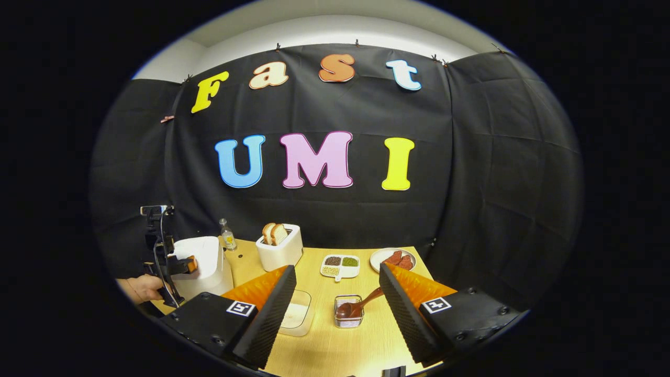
Please determine how far apart the white container seen at (296, 313) and the white toaster seen at (280, 248) are. (in centimeters) No need to be exact. Spell it out.
twenty-seven centimetres
please estimate depth for the white rice cooker seen at (204, 264)
(in centimeters) No need to be exact. Spell it out.
thirty-four centimetres
Report the depth value at the plate seen at (378, 259). (in centimeters) No need to be exact. Spell it out.
sixty-four centimetres
